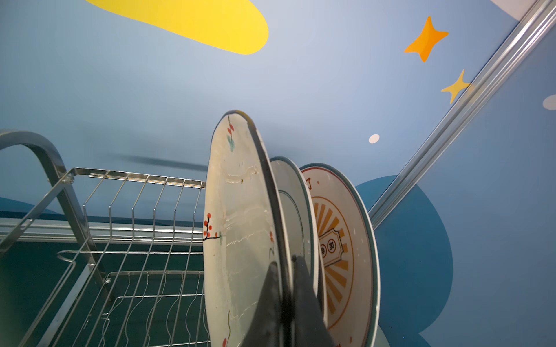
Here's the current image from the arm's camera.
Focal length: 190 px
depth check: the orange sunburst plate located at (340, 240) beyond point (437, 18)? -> Nope.
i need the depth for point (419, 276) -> About 50.5 centimetres.
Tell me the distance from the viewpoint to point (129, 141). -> About 37.6 centimetres.
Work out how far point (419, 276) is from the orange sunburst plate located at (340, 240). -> About 48.2 centimetres.
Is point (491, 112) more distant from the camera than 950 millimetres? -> Nope.
